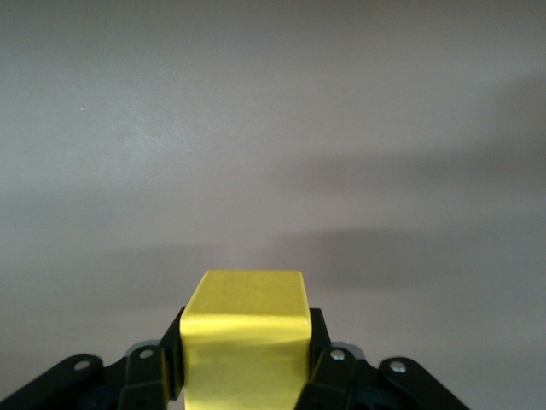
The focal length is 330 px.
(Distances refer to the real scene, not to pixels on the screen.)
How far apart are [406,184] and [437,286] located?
98mm

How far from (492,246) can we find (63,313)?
0.404 m

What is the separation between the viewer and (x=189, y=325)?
0.129m

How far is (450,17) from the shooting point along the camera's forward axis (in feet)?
0.841

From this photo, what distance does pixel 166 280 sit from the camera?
30.7 centimetres

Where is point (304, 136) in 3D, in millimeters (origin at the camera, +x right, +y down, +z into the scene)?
(25, -59, 277)

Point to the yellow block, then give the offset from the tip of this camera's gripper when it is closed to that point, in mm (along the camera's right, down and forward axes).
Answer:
(247, 329), offset (0, -12, -34)

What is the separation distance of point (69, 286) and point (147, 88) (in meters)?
0.200

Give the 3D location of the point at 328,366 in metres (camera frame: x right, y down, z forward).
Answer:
(0.018, 0.053, 0.109)

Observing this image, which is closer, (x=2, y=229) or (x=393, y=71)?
(x=393, y=71)

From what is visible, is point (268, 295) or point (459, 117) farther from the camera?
point (459, 117)

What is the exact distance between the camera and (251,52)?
26.7cm

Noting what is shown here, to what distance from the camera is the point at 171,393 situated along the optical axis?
0.122 meters

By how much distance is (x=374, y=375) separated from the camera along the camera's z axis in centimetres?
11.0

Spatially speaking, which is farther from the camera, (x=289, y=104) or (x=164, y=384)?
(x=289, y=104)

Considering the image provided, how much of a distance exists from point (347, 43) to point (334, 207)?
0.441 feet

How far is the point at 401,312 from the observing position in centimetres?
30.3

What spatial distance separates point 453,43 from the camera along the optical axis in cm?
26.0
